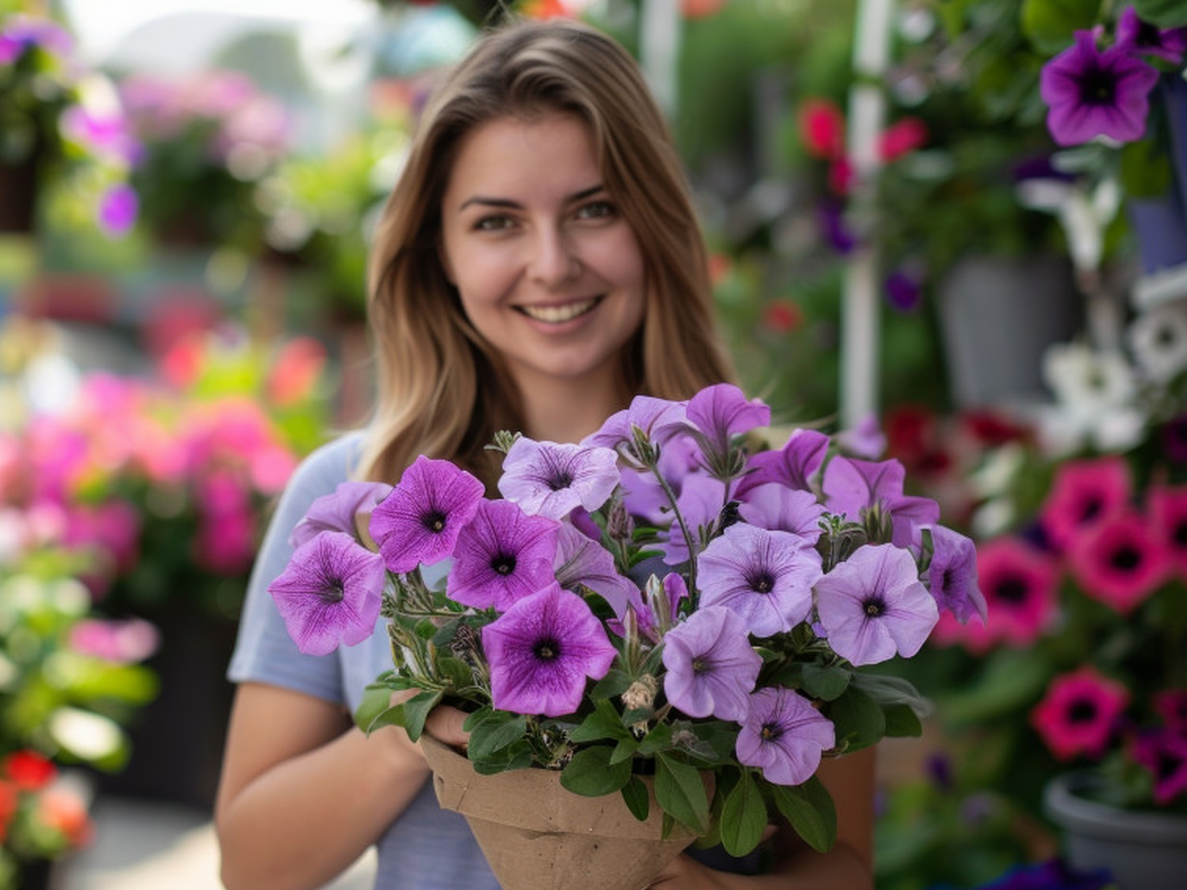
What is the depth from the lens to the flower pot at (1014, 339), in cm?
232.8
